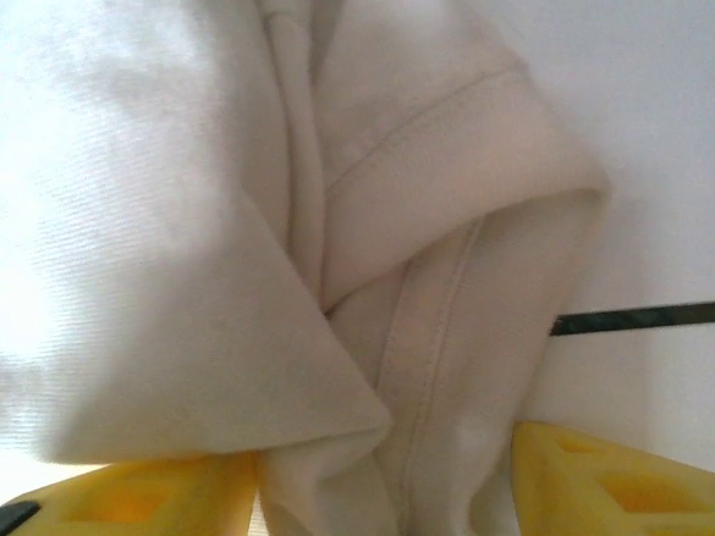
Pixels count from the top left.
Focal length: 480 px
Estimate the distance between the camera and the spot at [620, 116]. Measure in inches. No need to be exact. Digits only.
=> 3
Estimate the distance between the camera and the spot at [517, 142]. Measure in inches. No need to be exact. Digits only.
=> 3
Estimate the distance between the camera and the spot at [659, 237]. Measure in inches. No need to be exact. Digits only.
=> 3
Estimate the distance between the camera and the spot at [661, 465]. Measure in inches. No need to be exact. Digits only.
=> 3
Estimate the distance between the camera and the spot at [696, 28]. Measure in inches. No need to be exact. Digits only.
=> 3
